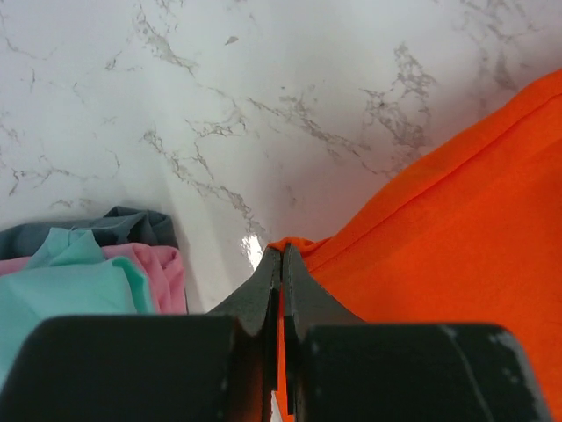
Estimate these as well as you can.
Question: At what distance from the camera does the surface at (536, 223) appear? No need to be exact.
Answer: approx. 263 millimetres

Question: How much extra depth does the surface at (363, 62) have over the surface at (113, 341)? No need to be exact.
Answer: approx. 272 millimetres

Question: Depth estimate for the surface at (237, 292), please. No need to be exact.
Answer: approx. 95 millimetres

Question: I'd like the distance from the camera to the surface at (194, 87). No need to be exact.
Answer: approx. 307 millimetres

